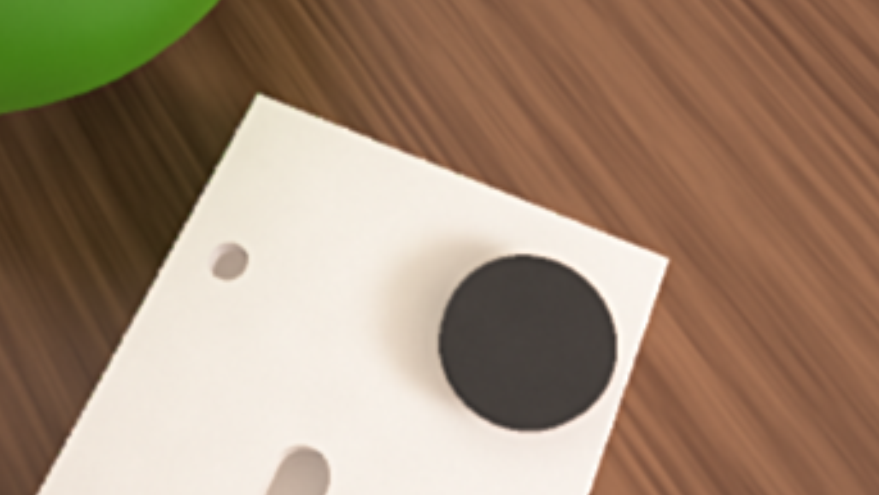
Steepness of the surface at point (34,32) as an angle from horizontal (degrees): 83
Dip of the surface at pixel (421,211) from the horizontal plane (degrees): 0
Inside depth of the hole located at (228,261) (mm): 9
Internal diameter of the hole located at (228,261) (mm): 13
